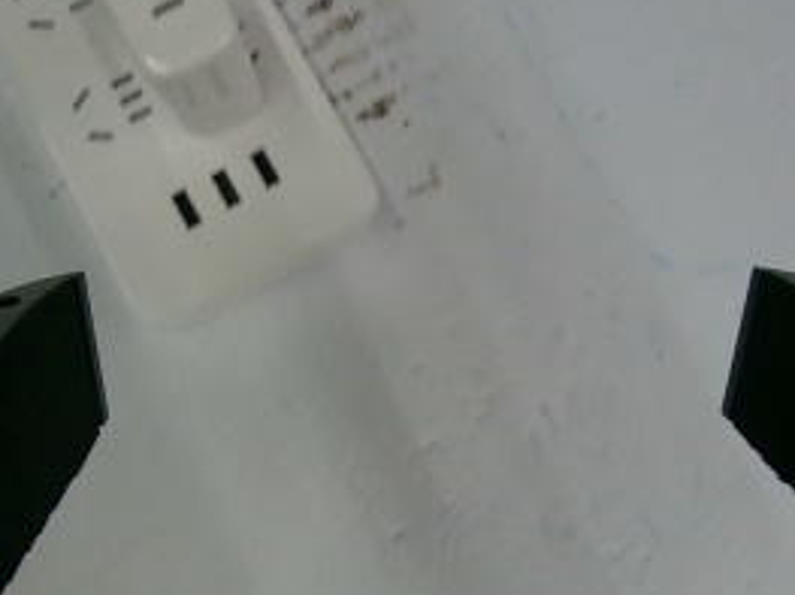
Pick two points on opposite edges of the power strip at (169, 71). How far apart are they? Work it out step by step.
Real size ≈ 8.5 cm
Edge pixels: (42, 140), (276, 14)
Apparent size = sqrt((276 - 42)^2 + (140 - 14)^2) = 266 px
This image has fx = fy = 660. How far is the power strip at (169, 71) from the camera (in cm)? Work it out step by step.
Depth = focal length * real size / apparent size = 660 * 8.5 / 266 = 21.1 cm
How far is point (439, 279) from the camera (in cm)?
23.7
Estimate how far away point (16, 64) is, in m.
0.21
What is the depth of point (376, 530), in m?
0.23
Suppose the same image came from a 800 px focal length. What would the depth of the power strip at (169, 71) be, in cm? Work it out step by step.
Depth = focal length * real size / apparent size = 800 * 8.5 / 266 = 25.6 cm
